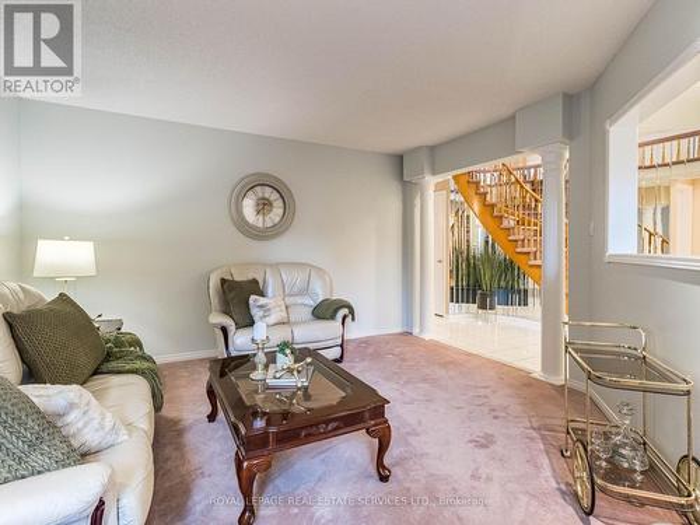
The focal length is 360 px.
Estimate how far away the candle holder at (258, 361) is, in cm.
217.4
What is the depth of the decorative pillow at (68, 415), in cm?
124.2
